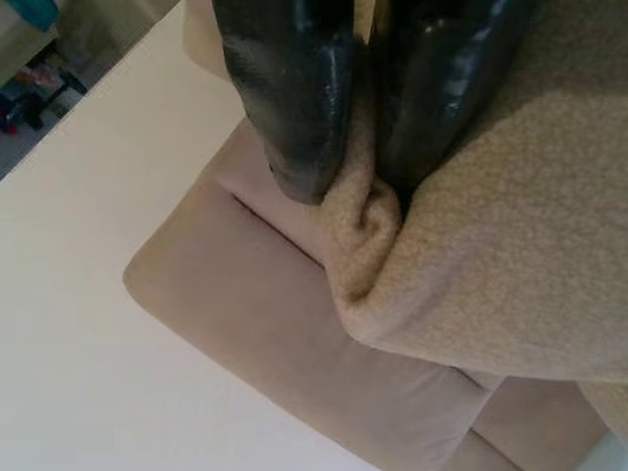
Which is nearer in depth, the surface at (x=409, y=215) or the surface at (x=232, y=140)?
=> The surface at (x=409, y=215) is in front.
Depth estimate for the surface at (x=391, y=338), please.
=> The surface at (x=391, y=338) sits about 8.6 centimetres away.
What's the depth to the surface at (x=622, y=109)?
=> It's about 7.1 centimetres away.
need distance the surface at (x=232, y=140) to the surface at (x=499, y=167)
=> Looks like 67.1 centimetres.
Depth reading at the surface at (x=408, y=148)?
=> Depth: 7.0 centimetres.
